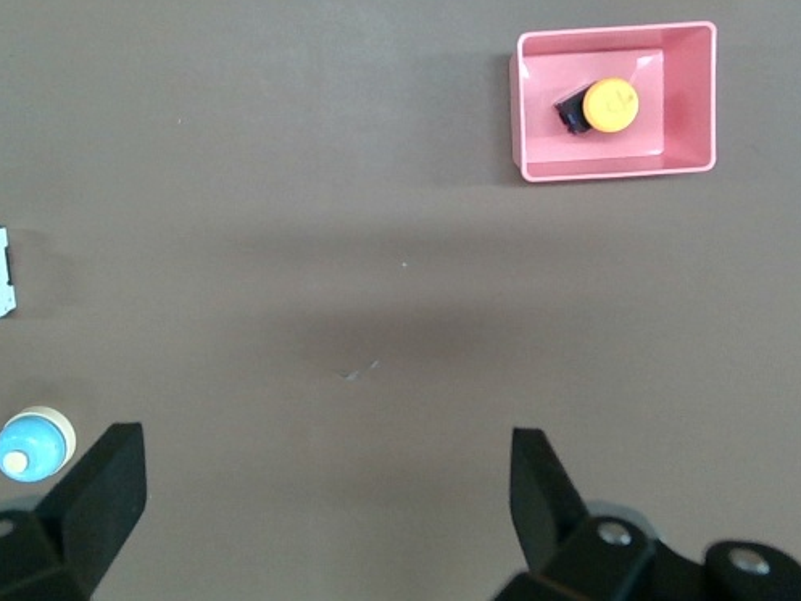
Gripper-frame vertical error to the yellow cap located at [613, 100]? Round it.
11 cm up
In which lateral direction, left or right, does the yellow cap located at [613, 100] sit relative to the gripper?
Right
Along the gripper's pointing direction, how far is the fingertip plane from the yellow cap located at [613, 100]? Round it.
About 29 cm
